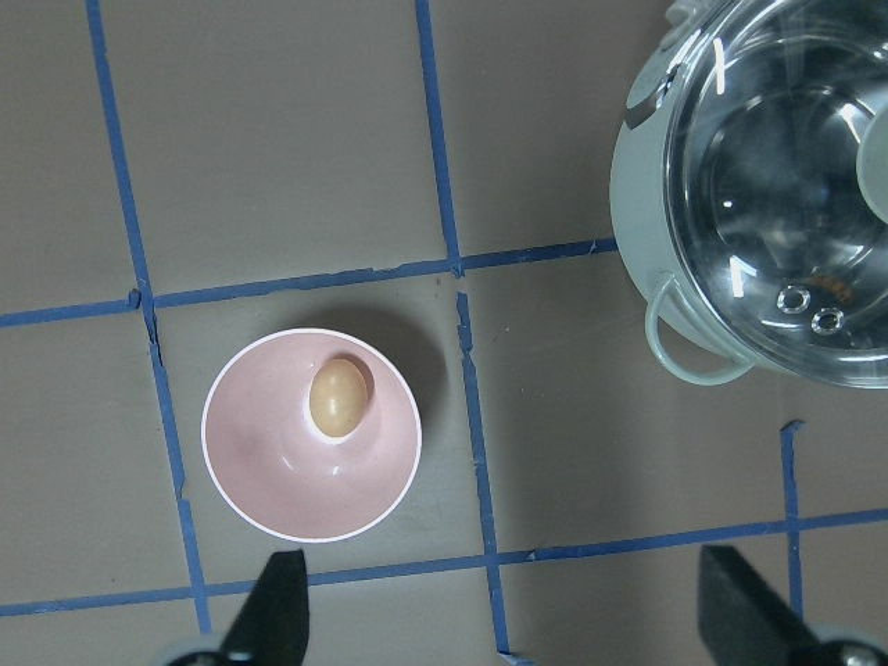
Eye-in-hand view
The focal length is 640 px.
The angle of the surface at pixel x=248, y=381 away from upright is 23 degrees.
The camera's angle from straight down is 8 degrees.
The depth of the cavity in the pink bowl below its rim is 6 cm.
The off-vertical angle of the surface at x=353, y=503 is 25 degrees.
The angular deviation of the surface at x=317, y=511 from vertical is 24 degrees.
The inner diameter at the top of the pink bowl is 14 cm.
